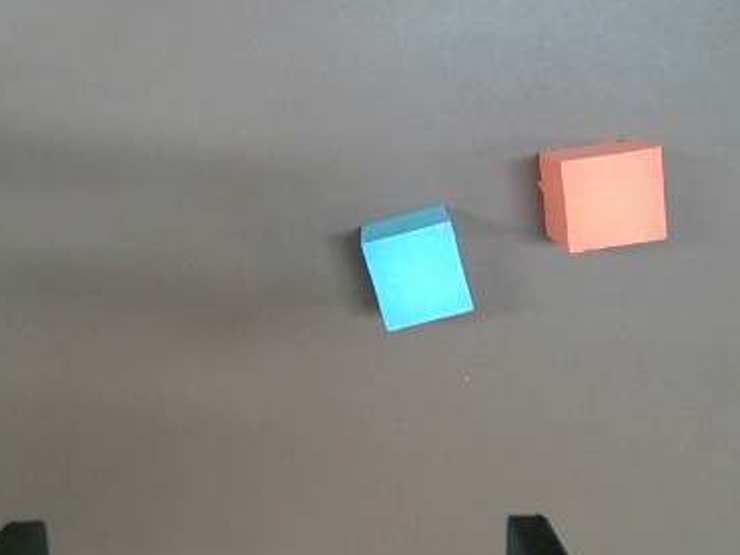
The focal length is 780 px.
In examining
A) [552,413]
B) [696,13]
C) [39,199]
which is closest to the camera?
[696,13]

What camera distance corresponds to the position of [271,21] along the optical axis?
505 mm

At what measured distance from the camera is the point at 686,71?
514 millimetres

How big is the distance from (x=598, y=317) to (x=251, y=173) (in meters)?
0.265

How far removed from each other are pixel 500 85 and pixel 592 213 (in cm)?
10.9

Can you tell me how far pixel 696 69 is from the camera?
0.514 m

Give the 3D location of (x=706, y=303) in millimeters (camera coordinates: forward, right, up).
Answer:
(556, 236, -18)

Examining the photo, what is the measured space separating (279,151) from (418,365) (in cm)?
18.3

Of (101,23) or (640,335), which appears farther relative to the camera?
(640,335)

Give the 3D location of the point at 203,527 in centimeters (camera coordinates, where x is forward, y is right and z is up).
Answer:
(60.5, -13.0, -19.5)

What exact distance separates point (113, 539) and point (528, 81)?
0.466 metres

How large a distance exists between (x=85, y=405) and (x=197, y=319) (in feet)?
0.371

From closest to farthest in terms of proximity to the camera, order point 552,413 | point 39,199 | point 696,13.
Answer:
point 696,13 < point 39,199 < point 552,413

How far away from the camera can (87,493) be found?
1.963 feet

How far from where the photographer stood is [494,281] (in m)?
0.552

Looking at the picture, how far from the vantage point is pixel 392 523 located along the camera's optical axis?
60.3 centimetres

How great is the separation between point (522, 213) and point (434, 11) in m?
0.149

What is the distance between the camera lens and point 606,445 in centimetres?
58.5

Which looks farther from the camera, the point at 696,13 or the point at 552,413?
the point at 552,413

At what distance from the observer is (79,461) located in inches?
23.27

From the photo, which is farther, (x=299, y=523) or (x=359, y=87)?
(x=299, y=523)

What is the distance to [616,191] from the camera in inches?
18.64

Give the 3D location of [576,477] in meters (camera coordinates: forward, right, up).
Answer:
(0.592, 0.153, -0.149)
